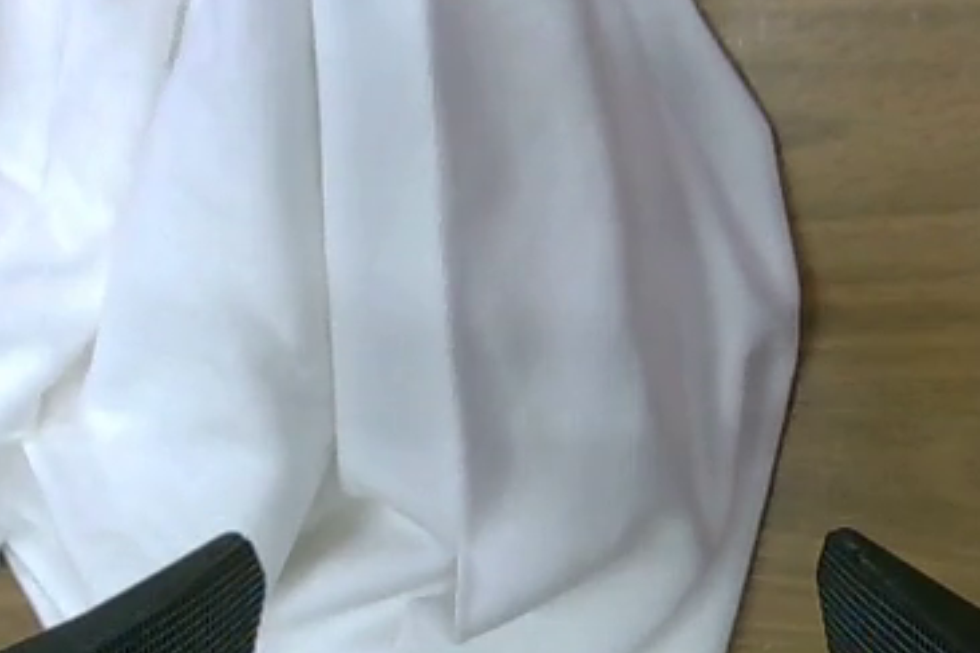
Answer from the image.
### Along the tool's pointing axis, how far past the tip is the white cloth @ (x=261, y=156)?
7.1 centimeters

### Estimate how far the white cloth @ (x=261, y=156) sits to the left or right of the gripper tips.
4.8 centimeters to the left

